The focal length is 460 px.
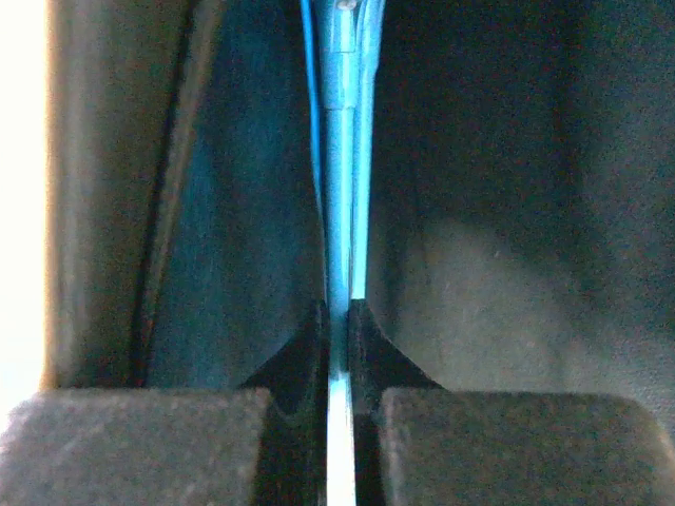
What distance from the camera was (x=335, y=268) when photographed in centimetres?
11.8

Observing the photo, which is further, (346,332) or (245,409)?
(346,332)

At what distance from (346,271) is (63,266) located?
68 millimetres

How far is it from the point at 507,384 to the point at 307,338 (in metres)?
0.116

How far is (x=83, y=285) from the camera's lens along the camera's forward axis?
64mm

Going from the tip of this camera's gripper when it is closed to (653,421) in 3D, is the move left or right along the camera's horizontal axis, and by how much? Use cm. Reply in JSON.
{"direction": "right", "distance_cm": 2.2}

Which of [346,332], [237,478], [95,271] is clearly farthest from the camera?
[346,332]

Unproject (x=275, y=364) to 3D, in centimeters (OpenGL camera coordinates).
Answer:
(-1.2, -2.2, -9.1)

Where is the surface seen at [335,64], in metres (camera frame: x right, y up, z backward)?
(0.000, 0.038, -0.092)

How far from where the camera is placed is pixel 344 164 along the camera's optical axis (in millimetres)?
103

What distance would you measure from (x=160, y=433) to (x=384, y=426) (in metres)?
0.016

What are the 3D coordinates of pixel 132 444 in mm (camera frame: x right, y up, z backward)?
(-14, -13, -32)

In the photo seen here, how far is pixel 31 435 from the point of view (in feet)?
0.106

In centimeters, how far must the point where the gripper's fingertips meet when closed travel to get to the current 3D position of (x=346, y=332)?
3.3

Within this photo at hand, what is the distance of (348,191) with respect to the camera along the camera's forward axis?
10.7cm

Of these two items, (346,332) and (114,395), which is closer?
(114,395)

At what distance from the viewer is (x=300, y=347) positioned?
100 millimetres

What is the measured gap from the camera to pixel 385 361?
0.092 meters

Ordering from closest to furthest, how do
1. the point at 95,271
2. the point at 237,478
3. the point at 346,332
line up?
1. the point at 237,478
2. the point at 95,271
3. the point at 346,332

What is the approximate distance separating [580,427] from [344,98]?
0.261 feet

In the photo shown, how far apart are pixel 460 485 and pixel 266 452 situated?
15mm

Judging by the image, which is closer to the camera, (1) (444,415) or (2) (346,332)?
(1) (444,415)

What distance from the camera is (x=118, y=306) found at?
0.068 metres

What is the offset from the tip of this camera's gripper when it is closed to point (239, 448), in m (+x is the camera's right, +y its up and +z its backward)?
(-0.008, 0.004, 0.117)

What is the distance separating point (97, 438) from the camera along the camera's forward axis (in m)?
0.032
